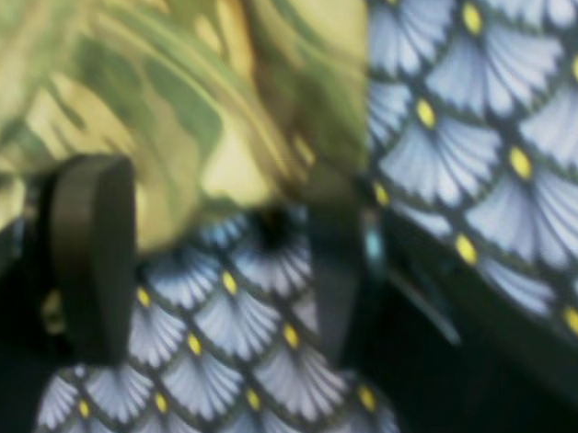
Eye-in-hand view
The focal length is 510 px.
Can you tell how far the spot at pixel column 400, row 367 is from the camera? Approx. 0.087 meters
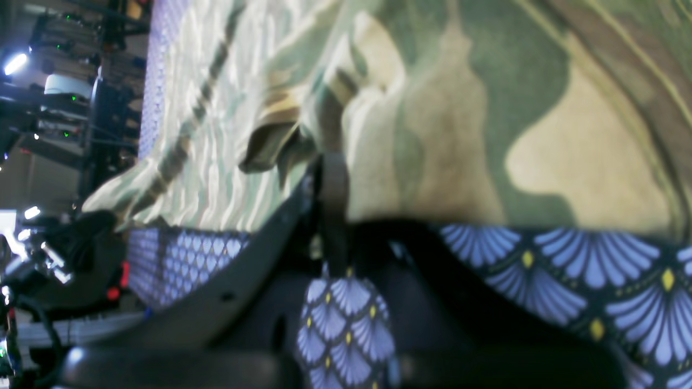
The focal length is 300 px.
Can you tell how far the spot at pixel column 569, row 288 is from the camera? Approx. 0.105 meters
